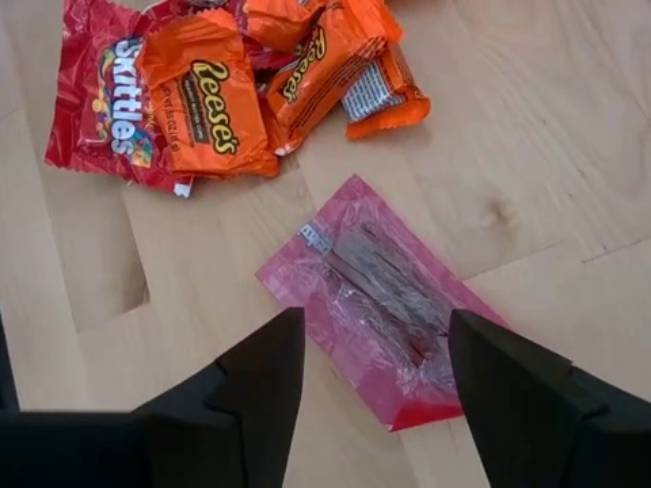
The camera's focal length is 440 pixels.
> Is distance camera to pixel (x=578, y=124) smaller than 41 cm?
yes
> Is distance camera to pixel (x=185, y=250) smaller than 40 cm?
yes
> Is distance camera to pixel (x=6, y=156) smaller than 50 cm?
yes
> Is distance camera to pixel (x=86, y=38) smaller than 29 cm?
yes
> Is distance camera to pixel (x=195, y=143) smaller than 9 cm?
no
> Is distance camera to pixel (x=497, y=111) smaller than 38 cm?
yes
